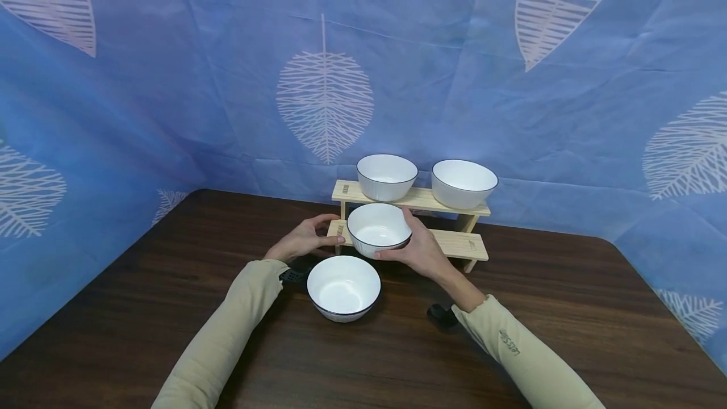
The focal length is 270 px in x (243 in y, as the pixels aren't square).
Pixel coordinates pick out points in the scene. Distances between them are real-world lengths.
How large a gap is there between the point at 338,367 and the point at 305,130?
1.401ft

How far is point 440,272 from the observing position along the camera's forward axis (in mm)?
380

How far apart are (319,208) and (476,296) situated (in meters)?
0.414

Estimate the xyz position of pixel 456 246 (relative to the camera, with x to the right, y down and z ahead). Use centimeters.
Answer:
(18.5, 8.5, 49.6)

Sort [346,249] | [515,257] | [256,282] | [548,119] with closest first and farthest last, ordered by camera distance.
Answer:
[256,282], [548,119], [346,249], [515,257]

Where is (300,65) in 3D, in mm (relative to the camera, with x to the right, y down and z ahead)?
(-83, -236, 412)

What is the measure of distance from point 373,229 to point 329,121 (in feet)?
0.755

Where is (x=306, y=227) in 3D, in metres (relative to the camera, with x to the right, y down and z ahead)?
(-0.086, 0.044, 0.478)

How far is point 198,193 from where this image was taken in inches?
26.37

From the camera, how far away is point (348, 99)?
0.455 metres

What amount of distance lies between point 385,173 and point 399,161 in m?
0.037

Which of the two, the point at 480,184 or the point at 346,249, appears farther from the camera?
the point at 346,249

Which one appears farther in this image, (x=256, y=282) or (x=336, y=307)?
(x=336, y=307)

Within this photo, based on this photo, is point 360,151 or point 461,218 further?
point 461,218

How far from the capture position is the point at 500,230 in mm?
702

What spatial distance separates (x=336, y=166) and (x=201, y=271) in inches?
13.19

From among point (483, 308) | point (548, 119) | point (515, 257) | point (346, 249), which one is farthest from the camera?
point (515, 257)

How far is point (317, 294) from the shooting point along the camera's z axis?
44.1 centimetres

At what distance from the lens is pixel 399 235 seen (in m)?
0.516

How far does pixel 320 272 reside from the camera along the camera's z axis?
1.463 ft

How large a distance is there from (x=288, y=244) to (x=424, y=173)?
0.310 m

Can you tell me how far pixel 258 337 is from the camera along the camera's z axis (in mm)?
413

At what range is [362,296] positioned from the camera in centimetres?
45.4
